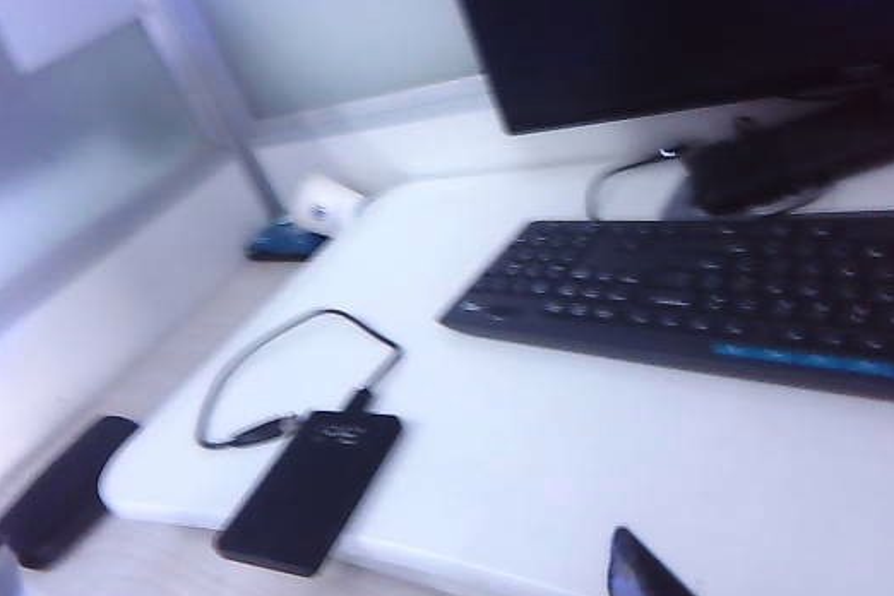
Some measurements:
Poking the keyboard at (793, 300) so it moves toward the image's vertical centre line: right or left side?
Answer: Right
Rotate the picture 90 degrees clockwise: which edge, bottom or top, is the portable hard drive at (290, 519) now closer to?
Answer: Top
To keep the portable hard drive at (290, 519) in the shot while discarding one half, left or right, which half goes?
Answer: Right
